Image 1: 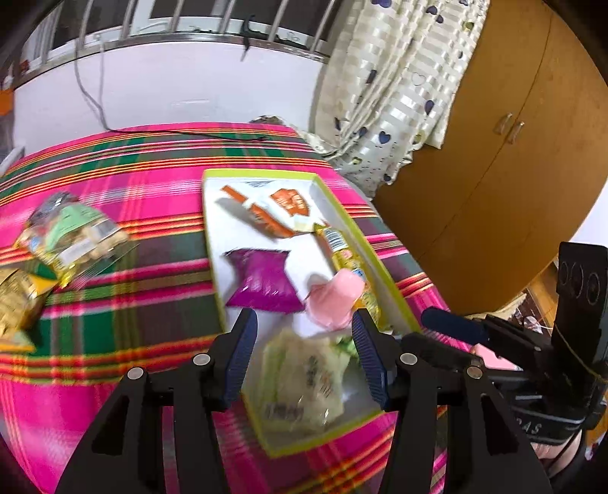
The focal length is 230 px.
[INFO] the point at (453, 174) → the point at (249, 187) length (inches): 33.2
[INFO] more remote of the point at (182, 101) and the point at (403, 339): point at (182, 101)
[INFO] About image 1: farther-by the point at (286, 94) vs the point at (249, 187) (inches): 15.0
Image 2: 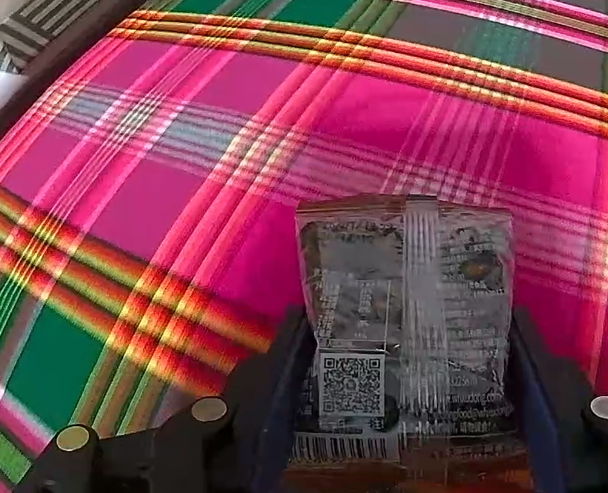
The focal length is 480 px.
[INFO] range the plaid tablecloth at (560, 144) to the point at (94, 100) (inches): 8.4
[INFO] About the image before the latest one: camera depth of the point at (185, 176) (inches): 11.0
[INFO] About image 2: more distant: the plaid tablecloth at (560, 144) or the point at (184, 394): plaid tablecloth at (560, 144)
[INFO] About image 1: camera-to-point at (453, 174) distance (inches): 28.3
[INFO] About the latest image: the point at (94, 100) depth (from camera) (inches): 8.4
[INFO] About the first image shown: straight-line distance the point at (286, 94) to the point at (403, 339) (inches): 28.7
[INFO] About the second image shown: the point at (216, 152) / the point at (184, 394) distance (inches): 3.6
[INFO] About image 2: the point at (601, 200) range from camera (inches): 5.5
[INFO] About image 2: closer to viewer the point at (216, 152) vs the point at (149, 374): point at (149, 374)
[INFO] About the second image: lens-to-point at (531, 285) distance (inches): 5.1
